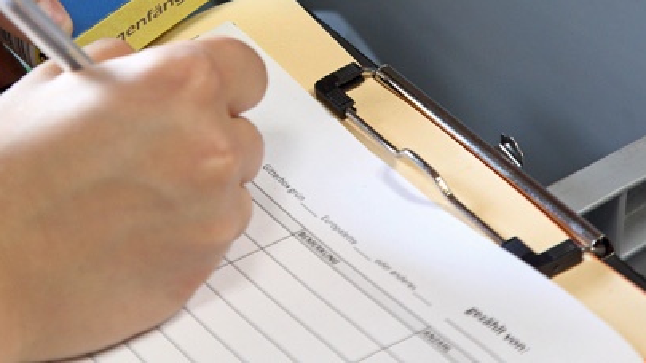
estimated depth of the metal clip of clipboard near <477, 148> (inches): 25
